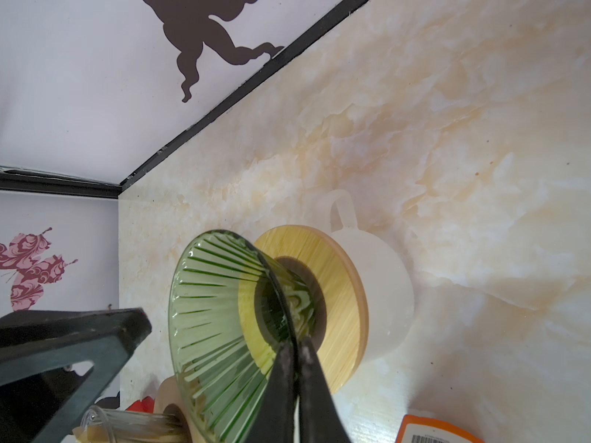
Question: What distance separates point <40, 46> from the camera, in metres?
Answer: 0.301 m.

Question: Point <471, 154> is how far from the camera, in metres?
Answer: 0.182 m.

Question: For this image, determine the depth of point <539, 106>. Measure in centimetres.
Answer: 15.9 cm.

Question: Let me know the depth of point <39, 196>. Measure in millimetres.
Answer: 604 mm.

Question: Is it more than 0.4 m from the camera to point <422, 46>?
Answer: No.

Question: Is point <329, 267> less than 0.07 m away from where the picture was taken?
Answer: No.

